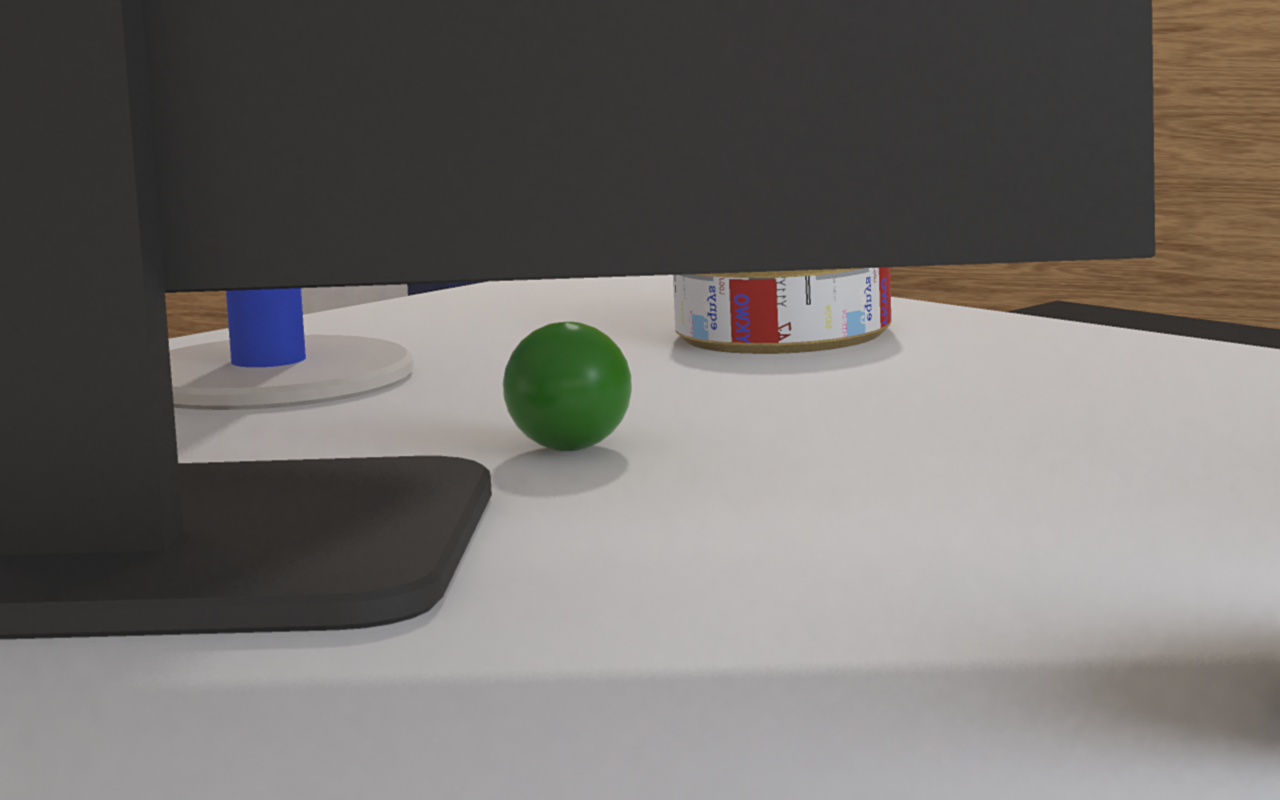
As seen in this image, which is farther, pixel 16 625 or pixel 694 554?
pixel 694 554

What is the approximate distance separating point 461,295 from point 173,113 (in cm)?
47.1

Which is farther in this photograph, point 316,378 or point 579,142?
point 316,378

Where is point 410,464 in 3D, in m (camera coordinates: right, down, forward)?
(-0.072, 0.020, 0.958)

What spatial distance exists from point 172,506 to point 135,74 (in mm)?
124

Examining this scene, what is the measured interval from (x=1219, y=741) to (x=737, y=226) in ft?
0.78

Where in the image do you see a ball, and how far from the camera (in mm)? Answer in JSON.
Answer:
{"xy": [567, 386], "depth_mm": 989}

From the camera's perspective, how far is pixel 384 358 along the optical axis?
114.9 cm

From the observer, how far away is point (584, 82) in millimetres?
856

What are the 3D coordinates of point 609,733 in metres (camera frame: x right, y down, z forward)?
(-0.007, 0.078, 0.712)

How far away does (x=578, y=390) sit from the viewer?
0.99m

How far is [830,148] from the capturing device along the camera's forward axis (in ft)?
2.81

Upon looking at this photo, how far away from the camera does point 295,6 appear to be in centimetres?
85.6

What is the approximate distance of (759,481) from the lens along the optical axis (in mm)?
957

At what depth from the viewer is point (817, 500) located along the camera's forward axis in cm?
92.8

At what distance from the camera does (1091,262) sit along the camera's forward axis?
385.3 cm

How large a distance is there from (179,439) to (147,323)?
21.3 cm

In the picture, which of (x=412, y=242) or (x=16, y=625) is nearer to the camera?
(x=16, y=625)
